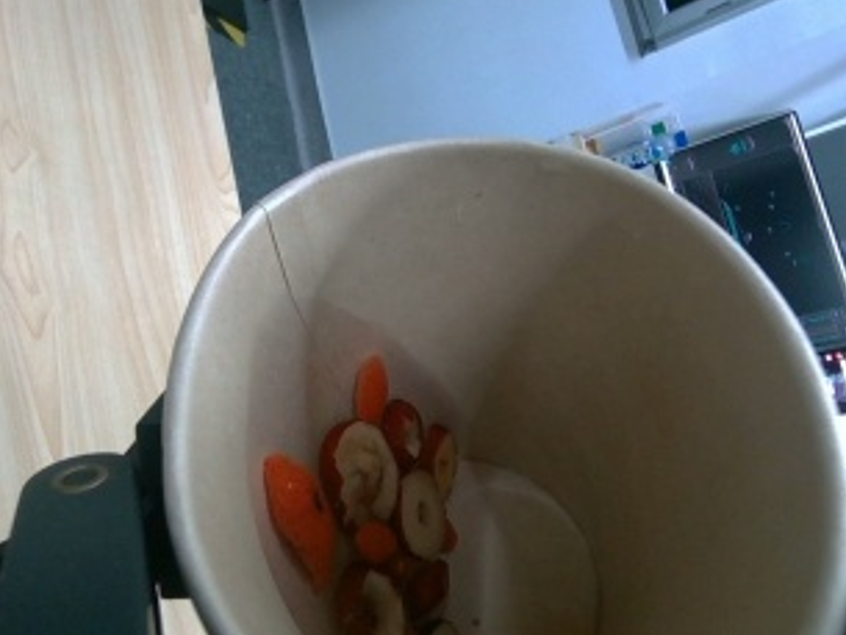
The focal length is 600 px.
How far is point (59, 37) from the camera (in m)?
0.40
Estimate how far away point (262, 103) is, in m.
1.59
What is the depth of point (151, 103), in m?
0.45
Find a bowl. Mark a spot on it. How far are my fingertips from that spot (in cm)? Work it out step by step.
Where the fingertips would meet: pixel (453, 353), depth ≈ 11.2 cm
Bowl: pixel (572, 320), depth ≈ 10.8 cm
Ahead = object depth - fingertip depth = 10.8 - 11.2 = -0.4 cm
Right of the fingertips ≈ 2.1 cm
Down from the fingertips ≈ -0.6 cm
Total distance = sqrt(ahead^2 + right^2 + down^2) = sqrt((-0.4)^2 + 2.1^2 + (-0.6)^2) = 2.2 cm
